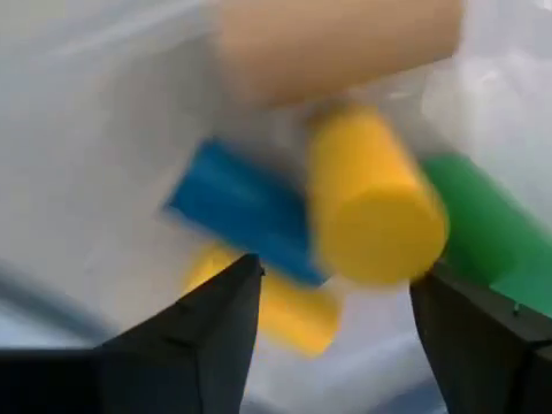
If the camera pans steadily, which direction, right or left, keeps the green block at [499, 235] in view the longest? right
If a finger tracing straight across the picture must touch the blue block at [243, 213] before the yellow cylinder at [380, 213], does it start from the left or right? left
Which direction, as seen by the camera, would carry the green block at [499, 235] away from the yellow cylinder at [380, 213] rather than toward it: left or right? right
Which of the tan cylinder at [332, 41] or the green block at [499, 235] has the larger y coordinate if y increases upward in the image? the tan cylinder
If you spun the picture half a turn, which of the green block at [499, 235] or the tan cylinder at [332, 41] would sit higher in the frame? the green block
